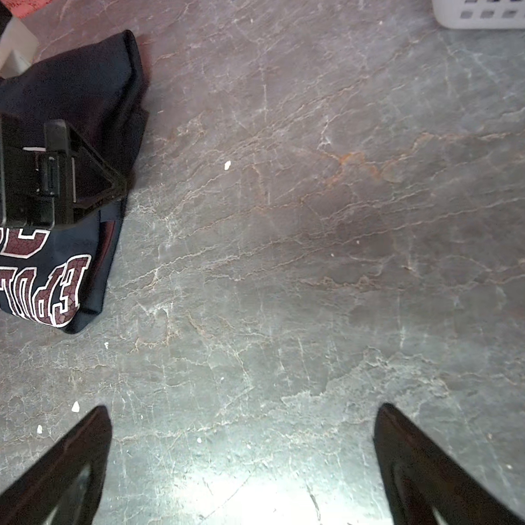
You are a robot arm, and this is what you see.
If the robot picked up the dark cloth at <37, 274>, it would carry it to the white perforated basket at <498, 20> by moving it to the right in the frame.
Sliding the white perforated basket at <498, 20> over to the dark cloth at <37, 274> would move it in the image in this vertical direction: down.
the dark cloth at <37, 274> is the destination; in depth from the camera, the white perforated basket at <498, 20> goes farther
